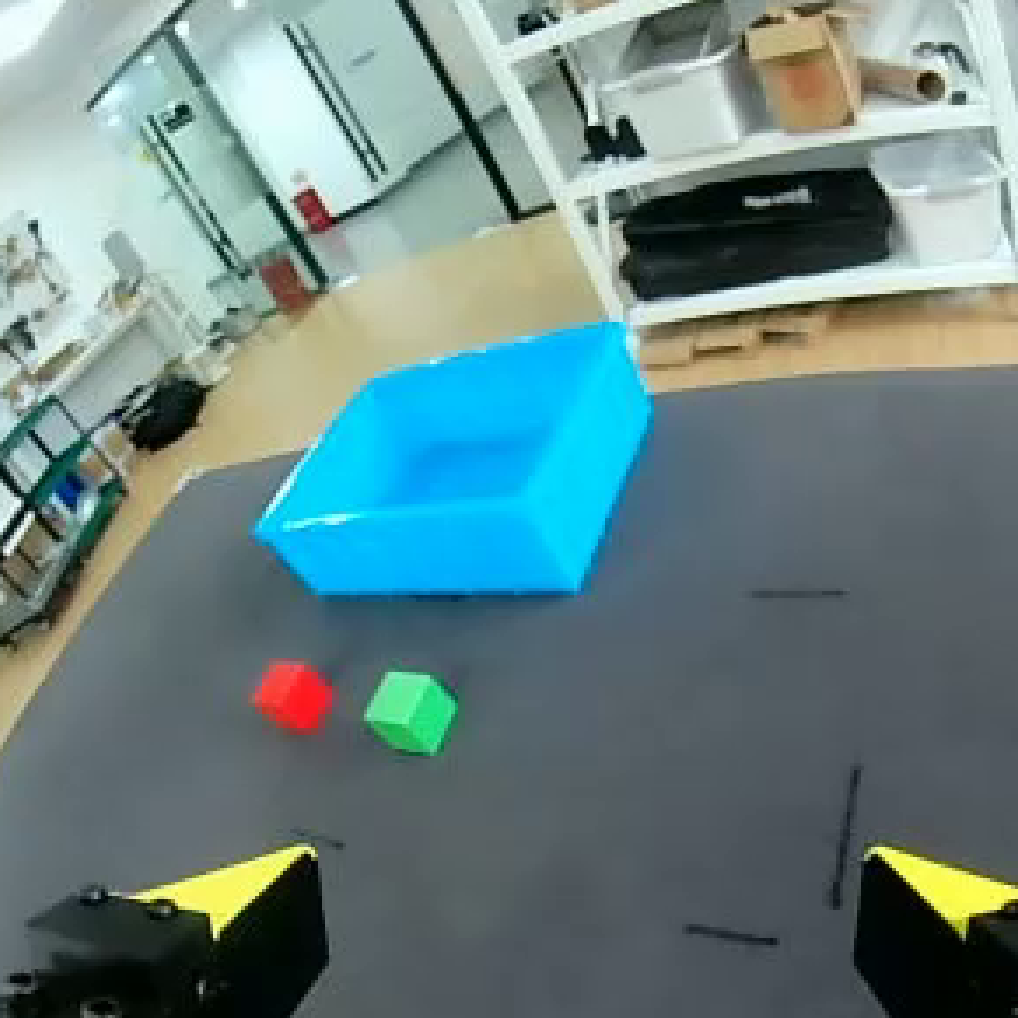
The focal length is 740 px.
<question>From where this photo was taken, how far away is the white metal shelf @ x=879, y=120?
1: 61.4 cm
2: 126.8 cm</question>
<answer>2</answer>
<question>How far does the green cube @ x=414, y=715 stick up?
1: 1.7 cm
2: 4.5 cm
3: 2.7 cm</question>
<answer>3</answer>
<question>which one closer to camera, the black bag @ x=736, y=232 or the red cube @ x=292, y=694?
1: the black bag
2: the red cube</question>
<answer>2</answer>
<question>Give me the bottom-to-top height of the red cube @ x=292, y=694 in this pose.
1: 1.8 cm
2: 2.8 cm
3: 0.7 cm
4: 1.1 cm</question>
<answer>2</answer>
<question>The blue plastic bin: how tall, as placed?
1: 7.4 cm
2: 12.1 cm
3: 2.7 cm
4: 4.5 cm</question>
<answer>1</answer>
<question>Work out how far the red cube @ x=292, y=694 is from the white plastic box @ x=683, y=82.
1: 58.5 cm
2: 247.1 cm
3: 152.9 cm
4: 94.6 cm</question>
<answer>3</answer>
